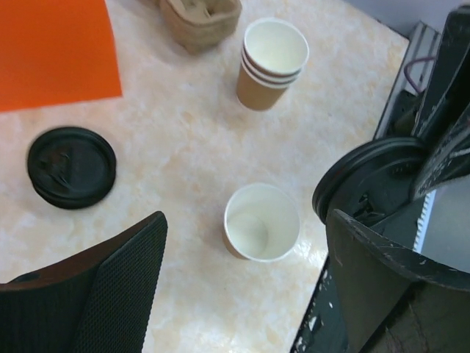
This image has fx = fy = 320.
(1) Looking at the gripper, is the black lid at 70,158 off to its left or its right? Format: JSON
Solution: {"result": "left"}
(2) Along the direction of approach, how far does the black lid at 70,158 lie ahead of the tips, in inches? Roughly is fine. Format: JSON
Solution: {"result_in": 7}
